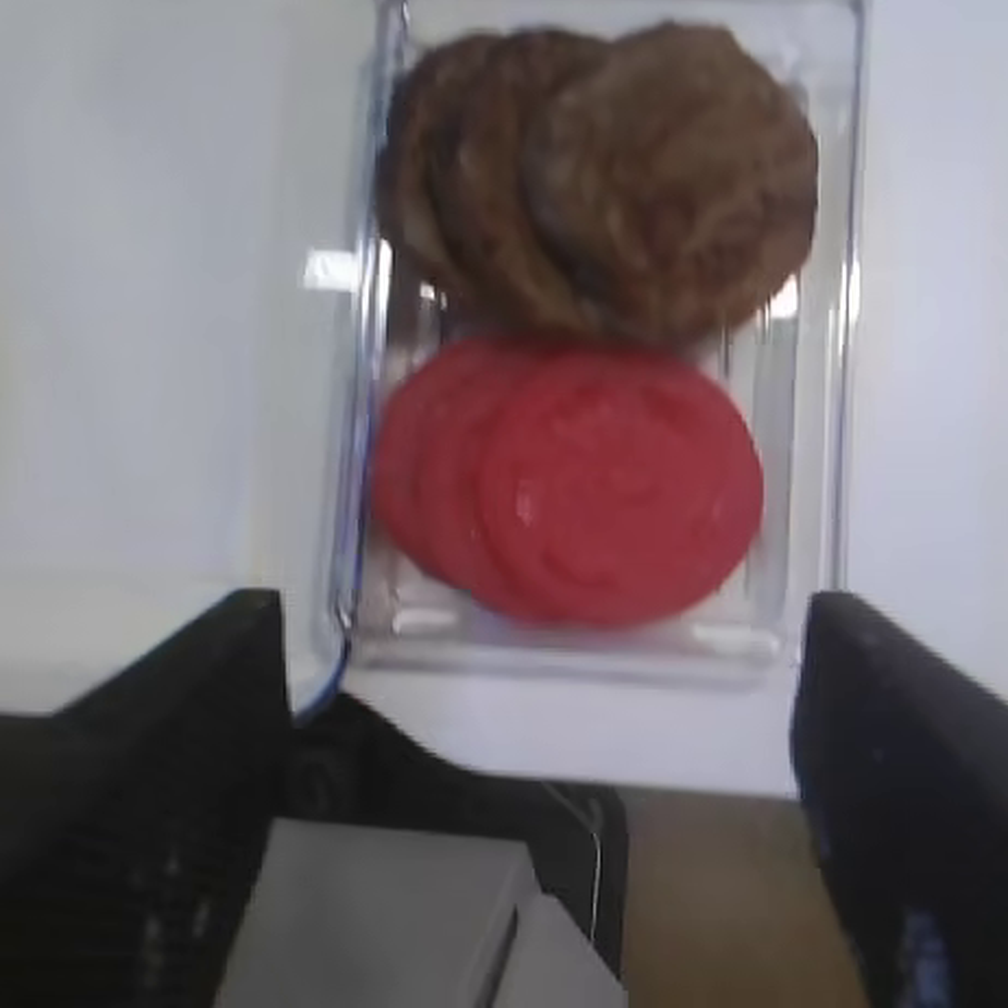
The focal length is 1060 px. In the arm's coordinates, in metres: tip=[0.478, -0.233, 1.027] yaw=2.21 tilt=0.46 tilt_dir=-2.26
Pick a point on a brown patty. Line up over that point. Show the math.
Brown patty: at (668, 162)
Spot straight below the gripper: (612, 587)
Offset right in the picture ≈ 0.015 m
Offset up in the picture ≈ 0.110 m
Picture right, in the arm's axes = (cos(yaw), sin(yaw)) = (cos(2.21), sin(2.21)) = (-0.597, 0.803)
Picture up, in the arm's axes = (-sin(yaw), cos(yaw)) = (-0.803, -0.597)
Move = offset right × picture right + offset up × picture up = 0.015 × (-0.597, 0.803) + 0.110 × (-0.803, -0.597) = (-0.097, -0.054) m
Target = tip + move = (0.478, -0.233) + (-0.097, -0.054) = (0.381, -0.287) m
Distance to move = √((-0.097)² + (-0.054)²) = 0.111 m
Lined up already (within 0.02 m)? 0.111 ≥ 0.02, so no
